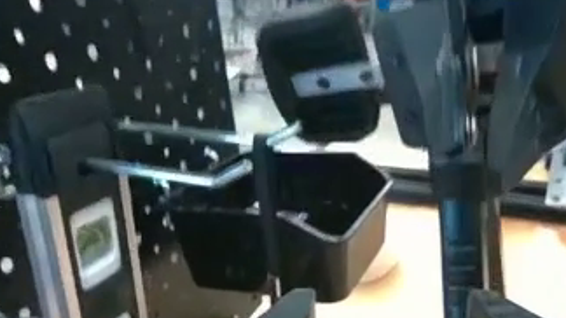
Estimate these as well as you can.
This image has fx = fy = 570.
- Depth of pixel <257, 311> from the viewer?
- Maybe 45.0 cm.
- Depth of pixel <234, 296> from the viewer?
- Maybe 42.1 cm.
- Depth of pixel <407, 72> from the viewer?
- Maybe 19.8 cm.
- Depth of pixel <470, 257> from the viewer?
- Maybe 13.5 cm.
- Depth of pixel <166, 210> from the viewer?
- Maybe 32.7 cm.
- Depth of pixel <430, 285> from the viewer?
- Maybe 49.3 cm.
